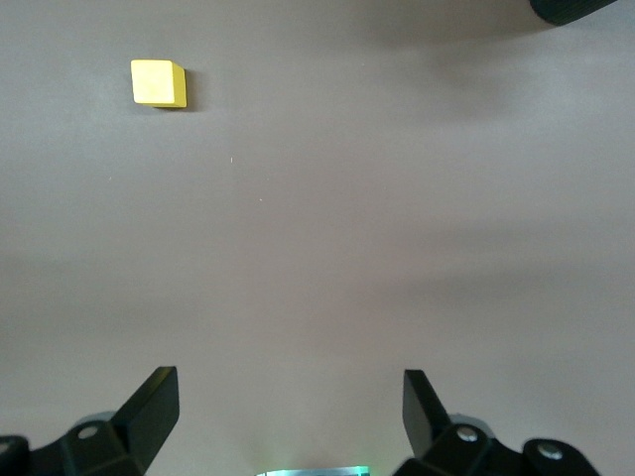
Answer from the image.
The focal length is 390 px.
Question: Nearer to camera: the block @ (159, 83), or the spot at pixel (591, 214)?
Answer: block @ (159, 83)

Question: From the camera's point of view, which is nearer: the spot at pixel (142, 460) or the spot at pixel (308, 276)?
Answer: spot at pixel (142, 460)

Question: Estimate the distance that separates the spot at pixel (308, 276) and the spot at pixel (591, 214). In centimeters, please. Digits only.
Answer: 42.4

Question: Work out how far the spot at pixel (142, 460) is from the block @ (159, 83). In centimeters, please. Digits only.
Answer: 44.3

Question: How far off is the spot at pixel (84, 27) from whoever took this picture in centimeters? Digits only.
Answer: 48.8

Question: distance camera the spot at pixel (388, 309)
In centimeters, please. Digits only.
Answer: 58.6

